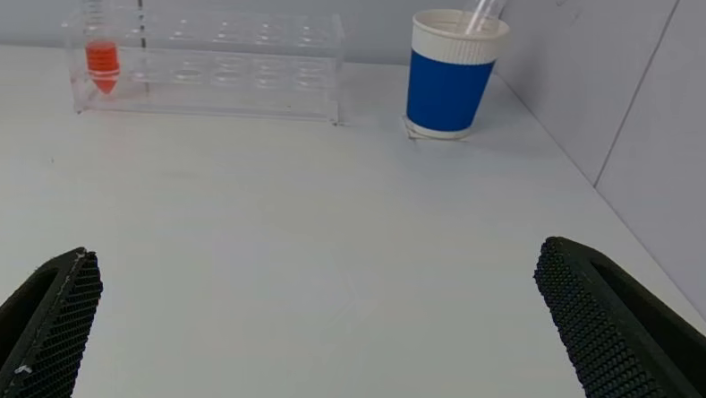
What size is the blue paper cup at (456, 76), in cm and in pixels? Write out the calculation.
Real span ≈ 10.9 cm
Endpoints: (452, 138), (462, 12)
Span in the image = √((462 - 452)² + (138 - 12)²) = 126 px
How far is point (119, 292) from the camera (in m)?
0.33
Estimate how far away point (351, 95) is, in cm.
57.6
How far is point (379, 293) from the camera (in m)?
0.34
